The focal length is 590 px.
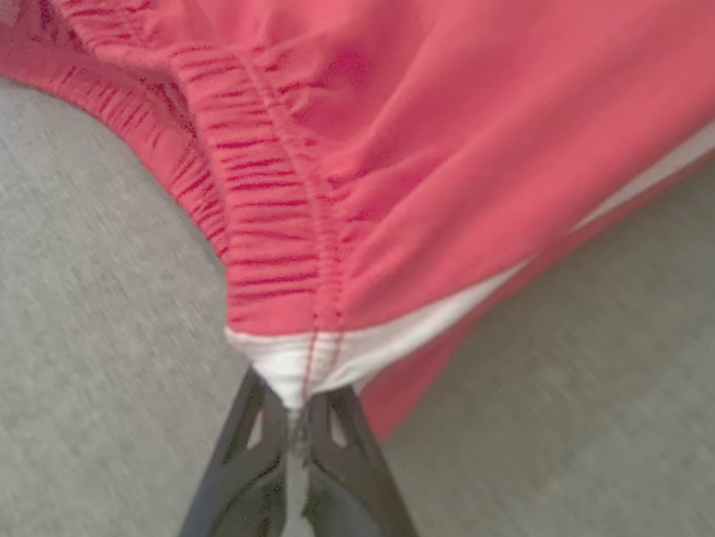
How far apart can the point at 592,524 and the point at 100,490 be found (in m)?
0.105

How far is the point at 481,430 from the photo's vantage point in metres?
0.134

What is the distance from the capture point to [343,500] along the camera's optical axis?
0.072 metres

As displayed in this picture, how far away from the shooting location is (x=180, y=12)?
15.0 centimetres

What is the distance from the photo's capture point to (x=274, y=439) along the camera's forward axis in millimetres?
81

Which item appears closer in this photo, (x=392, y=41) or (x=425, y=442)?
(x=425, y=442)

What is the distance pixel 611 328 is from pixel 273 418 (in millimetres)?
92

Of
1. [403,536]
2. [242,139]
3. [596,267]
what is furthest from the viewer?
[596,267]

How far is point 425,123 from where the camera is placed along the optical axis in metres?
0.138

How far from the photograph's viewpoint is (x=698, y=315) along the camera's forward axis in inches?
5.76

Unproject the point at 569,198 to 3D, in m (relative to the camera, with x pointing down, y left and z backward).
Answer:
(-0.015, -0.043, -0.129)

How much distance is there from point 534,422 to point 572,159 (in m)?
0.058

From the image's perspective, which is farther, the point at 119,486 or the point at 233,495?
the point at 119,486

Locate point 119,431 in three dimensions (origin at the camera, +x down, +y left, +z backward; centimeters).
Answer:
(3.8, 5.5, -13.2)

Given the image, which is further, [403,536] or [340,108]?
[340,108]

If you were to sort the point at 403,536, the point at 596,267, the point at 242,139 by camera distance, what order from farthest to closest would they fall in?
the point at 596,267
the point at 242,139
the point at 403,536

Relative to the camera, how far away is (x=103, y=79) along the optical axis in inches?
6.70

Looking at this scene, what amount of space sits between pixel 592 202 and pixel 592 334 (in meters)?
0.032

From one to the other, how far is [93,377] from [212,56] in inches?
3.24

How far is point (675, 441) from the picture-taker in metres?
0.134

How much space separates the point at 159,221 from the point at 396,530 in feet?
0.380

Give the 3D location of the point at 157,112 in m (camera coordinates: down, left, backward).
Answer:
(-0.044, 0.057, -0.163)

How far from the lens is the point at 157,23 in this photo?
0.147 m
